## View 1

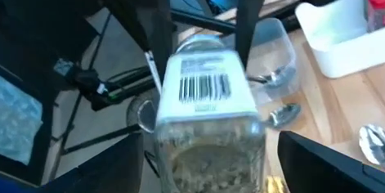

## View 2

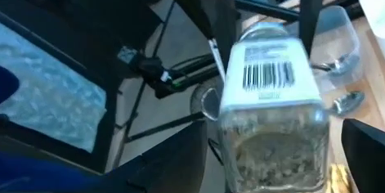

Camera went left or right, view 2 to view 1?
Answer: right
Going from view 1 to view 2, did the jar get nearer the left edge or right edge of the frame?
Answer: right edge
